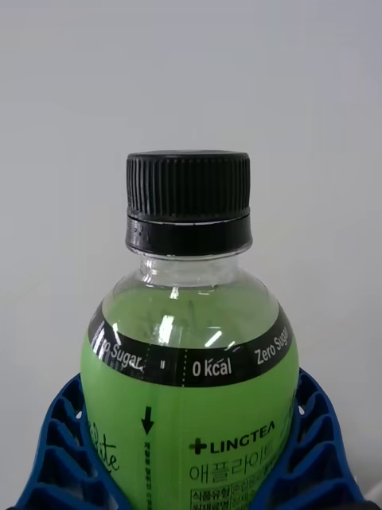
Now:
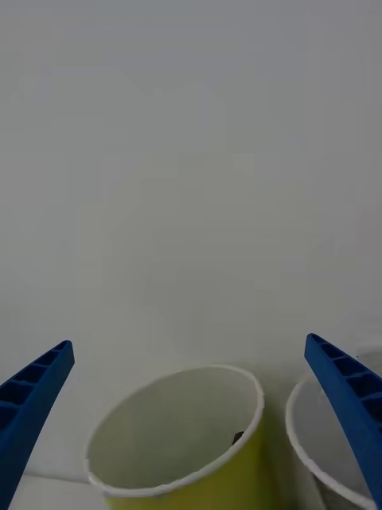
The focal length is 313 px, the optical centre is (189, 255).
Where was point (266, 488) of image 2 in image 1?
out of view
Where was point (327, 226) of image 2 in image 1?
out of view
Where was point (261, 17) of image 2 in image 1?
out of view
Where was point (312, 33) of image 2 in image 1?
out of view
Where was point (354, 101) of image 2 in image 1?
out of view
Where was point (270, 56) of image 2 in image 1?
out of view
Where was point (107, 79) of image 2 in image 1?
[90, 25]
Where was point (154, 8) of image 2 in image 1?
out of view
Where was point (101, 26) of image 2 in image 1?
out of view
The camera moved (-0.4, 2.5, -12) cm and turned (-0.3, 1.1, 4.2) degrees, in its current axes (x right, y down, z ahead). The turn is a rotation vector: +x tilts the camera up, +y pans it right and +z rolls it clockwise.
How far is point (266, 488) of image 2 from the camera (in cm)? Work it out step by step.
In image 1: out of view, so can't triangulate
Depth ≈ 29.5 cm
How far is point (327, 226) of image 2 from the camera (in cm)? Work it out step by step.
In image 1: out of view, so can't triangulate
Depth ≈ 31.0 cm
